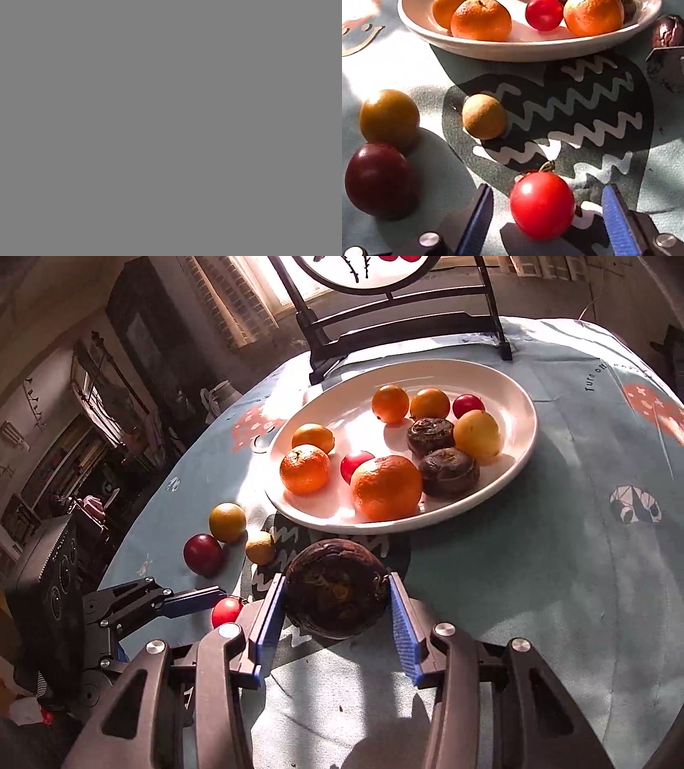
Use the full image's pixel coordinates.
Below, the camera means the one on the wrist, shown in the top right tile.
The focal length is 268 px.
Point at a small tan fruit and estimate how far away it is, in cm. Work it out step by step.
Location: (484, 116)
Opposite edges: (479, 93), (489, 140)
Size in pixels = sqrt((489 - 479)^2 + (140 - 93)^2) = 48 px
Physical size ≈ 2.7 cm
Depth = focal length * physical size / size in pixels = 268 * 2.7 / 48 = 15.1 cm
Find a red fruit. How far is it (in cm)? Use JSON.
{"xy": [542, 211], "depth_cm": 10.6}
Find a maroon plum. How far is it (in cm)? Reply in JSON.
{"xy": [380, 180], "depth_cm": 10.6}
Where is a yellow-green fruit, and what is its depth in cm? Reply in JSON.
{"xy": [389, 119], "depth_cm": 13.0}
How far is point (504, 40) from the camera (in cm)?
18.7
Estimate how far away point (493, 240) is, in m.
0.12
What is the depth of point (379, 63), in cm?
19.6
